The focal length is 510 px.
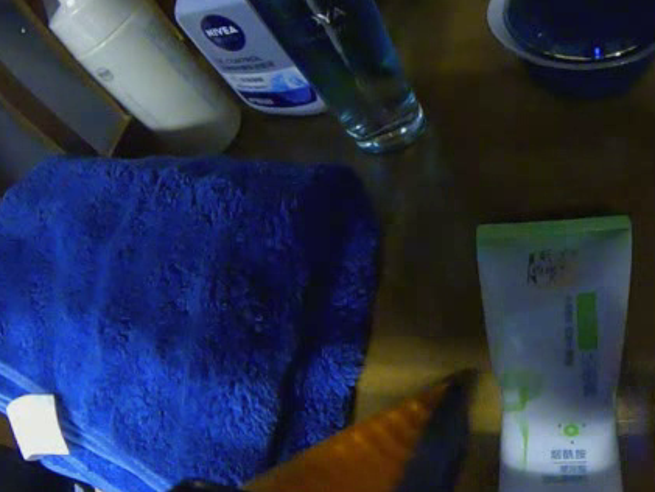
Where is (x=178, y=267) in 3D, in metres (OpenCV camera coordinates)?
(-0.050, 0.008, 0.162)

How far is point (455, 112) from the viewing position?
0.214 m

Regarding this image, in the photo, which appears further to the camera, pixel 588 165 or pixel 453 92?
pixel 453 92

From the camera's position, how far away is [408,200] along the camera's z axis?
0.206 meters

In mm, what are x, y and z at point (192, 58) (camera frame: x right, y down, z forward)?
(-78, -101, 241)

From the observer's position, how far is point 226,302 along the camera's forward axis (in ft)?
0.497

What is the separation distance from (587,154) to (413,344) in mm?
107

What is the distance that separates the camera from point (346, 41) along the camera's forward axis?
16.4 cm

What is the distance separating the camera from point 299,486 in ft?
0.330

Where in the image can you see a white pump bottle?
(117, 56)

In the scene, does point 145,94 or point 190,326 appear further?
point 145,94

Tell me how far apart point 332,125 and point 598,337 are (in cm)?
16.7

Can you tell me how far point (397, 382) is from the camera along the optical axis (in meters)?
0.178

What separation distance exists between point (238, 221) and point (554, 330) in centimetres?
10.6

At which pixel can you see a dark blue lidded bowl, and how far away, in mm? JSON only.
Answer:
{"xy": [584, 21], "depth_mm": 143}

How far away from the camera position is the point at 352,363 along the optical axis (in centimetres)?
18.3

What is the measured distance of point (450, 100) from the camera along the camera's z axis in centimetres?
21.8

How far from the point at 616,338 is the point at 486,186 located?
0.086m

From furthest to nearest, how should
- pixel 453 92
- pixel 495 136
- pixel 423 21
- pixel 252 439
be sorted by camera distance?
pixel 423 21 > pixel 453 92 > pixel 495 136 > pixel 252 439

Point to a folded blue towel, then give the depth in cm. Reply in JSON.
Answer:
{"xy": [179, 316], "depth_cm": 15.7}
